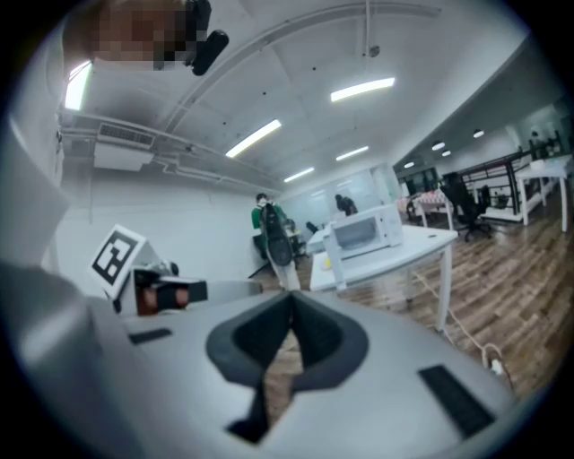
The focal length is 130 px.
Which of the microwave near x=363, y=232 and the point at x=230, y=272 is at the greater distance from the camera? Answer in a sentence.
The point at x=230, y=272 is the more distant one.
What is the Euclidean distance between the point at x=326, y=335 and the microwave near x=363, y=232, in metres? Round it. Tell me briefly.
Best guess: 1.1 meters.
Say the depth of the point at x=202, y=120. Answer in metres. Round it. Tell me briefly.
Somewhere near 2.1 meters.
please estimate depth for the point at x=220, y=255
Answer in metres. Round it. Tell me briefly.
Depth: 3.0 meters.
